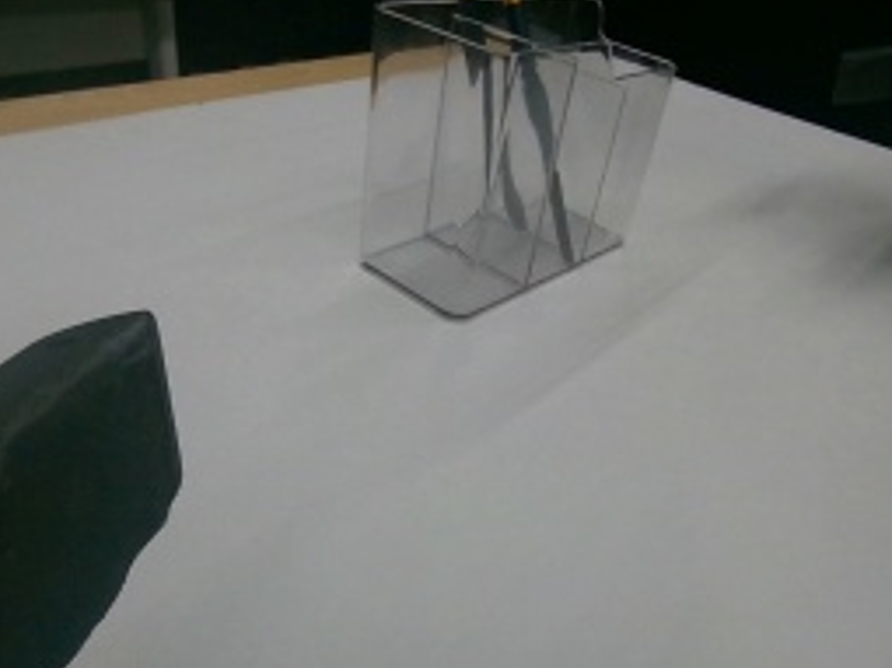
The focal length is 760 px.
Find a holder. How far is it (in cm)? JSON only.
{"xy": [515, 117], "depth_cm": 25.8}
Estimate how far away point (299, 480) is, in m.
0.22
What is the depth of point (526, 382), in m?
0.27
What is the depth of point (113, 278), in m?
0.28
